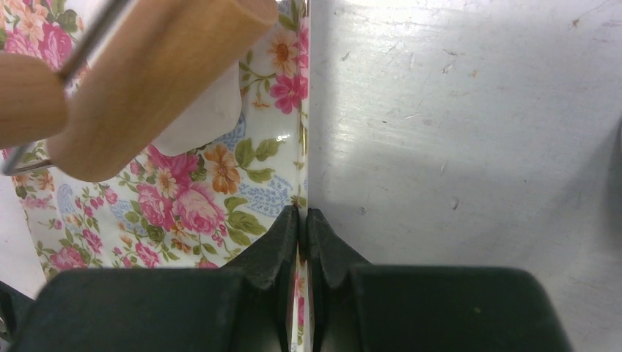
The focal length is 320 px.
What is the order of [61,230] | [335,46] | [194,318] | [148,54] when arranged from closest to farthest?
[194,318] < [148,54] < [335,46] < [61,230]

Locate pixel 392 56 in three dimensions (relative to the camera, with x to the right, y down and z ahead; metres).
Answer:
(0.031, -0.043, 0.115)

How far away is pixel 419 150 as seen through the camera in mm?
123

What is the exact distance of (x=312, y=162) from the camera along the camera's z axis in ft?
0.467

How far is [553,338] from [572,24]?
104 millimetres

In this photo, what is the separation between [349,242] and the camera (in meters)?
0.150

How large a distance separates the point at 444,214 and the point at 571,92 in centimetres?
5.8

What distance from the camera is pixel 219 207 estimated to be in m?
0.167

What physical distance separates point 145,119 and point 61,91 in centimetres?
2.5

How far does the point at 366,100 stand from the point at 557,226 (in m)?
0.083

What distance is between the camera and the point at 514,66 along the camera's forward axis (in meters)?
0.102

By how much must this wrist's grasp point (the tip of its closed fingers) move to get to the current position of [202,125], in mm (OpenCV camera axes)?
(-47, -42, 0)

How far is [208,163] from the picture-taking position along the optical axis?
0.525ft

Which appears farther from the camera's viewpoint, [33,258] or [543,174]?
[33,258]

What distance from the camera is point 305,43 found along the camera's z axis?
4.87 inches

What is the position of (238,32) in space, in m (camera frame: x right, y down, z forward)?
(-0.022, -0.044, 0.098)

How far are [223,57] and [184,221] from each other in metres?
0.110

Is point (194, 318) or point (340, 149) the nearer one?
point (194, 318)

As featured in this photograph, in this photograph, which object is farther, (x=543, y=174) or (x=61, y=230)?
(x=61, y=230)

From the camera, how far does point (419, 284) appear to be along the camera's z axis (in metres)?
0.032

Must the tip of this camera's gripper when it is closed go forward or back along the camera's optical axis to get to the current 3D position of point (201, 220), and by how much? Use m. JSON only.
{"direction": "forward", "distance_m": 0.026}

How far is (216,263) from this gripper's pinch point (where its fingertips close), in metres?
0.069

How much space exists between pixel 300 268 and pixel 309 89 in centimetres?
8.8

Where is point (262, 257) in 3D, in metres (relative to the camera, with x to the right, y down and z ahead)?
(-0.012, 0.022, 0.086)

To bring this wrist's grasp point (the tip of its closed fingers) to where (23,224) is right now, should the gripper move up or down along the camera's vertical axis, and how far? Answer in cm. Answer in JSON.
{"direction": "down", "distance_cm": 2.3}

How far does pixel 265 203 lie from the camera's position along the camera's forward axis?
0.156 m

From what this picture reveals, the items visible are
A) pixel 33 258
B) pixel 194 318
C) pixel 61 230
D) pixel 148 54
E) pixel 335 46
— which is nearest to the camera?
pixel 194 318
